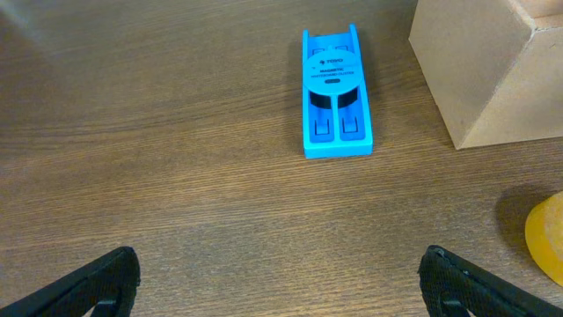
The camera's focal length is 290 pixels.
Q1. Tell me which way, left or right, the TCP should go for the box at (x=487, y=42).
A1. right

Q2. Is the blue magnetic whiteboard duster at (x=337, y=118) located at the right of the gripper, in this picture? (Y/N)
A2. Y

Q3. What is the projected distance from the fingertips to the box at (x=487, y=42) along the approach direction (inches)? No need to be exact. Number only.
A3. 4

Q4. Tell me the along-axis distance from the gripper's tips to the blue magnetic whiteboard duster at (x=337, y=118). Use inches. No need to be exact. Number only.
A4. 6

